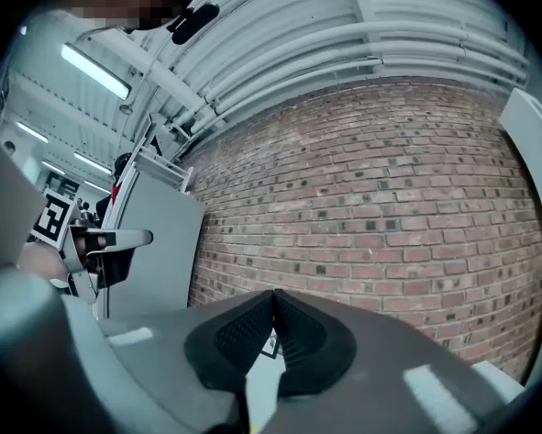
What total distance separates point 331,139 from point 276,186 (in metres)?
0.426

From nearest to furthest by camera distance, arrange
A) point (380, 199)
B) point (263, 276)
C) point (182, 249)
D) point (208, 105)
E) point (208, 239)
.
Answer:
point (380, 199) < point (263, 276) < point (182, 249) < point (208, 239) < point (208, 105)

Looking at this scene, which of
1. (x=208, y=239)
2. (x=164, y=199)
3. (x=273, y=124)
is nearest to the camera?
(x=164, y=199)

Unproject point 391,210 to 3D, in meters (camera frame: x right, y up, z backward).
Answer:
(0.478, 0.028, -0.446)

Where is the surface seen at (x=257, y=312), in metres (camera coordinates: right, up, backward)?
(-0.010, -0.066, -0.085)

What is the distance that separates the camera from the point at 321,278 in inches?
19.99

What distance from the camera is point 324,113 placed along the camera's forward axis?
2.604 ft

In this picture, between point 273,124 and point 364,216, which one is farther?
point 273,124

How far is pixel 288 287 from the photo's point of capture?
1.830ft

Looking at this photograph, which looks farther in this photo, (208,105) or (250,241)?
(208,105)

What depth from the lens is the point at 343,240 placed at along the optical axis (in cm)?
51.1

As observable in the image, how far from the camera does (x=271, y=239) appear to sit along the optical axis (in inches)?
26.85

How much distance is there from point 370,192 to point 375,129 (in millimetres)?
403

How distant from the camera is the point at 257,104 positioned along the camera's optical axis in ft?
3.906

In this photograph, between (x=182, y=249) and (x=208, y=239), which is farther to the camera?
(x=208, y=239)

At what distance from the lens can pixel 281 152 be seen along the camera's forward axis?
0.854 metres

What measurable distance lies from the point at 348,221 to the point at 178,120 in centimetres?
209.8

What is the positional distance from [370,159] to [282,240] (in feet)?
1.916

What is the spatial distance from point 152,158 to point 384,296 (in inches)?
74.59

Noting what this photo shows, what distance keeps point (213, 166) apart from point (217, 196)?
445 millimetres

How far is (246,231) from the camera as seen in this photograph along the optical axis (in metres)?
0.782

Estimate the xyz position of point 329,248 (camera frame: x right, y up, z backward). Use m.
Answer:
(0.240, -0.128, -0.531)

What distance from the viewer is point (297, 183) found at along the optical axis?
0.711 m
